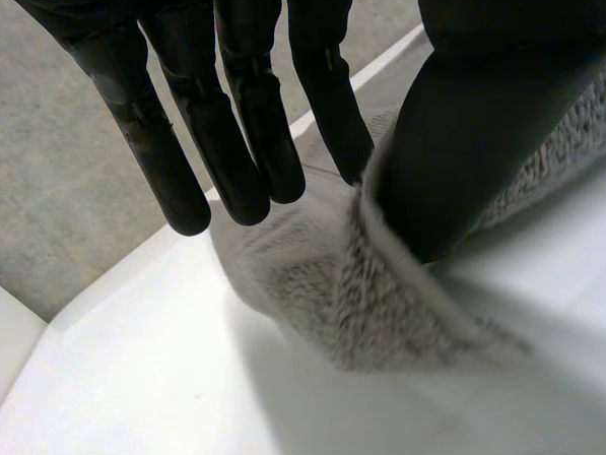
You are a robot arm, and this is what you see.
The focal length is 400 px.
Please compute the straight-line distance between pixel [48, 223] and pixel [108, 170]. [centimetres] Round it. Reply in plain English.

In the real scene, pixel [48, 223] and pixel [108, 170] are separated by 11cm, point to point.

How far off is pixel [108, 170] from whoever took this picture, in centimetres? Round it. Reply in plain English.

The z-distance from the camera to pixel [108, 170] is 56cm.

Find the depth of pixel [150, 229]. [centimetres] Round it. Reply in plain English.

In this image, the depth of pixel [150, 229] is roughly 59cm.

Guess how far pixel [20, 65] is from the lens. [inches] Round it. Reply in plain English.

The range from the camera to pixel [20, 65] is 20in.

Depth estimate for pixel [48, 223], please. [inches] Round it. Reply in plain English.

Relative to the camera, pixel [48, 223] sits at a depth of 21in.

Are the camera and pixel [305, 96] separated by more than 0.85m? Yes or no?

no

